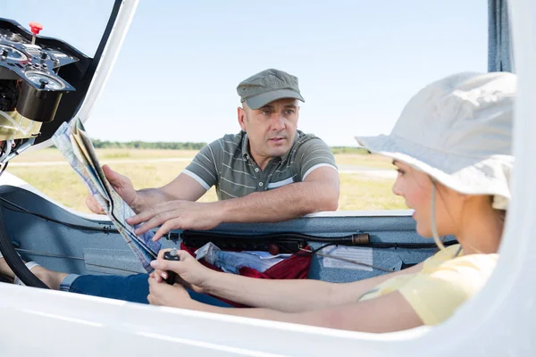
(1) From where the camera sits, does the grey flat cap lie nearer than the white sun hat?
Solution: No.
(2) Estimate the true distance between the white sun hat located at (457, 133) and the grey flat cap located at (268, 88). I need it in meters. Just the number.
Solution: 1.3
(3) How far is the spot at (264, 120) located from the black control stick grip located at (171, 257) (meters)? Just the number.
Solution: 0.9
(4) Between the spot at (113, 281) and the spot at (243, 181), what's the distance (meters)? Just the number.
Solution: 0.7
